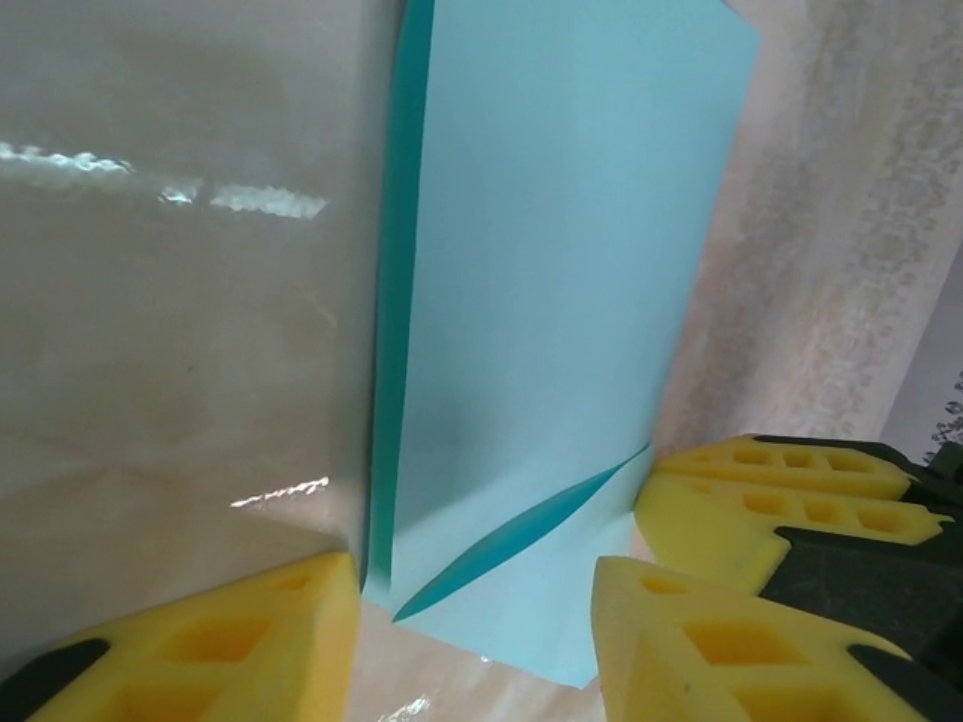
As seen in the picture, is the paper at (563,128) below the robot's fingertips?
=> No.
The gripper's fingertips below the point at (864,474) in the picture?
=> Yes.
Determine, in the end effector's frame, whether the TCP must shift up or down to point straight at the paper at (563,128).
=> Up.
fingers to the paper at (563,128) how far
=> 74 mm.
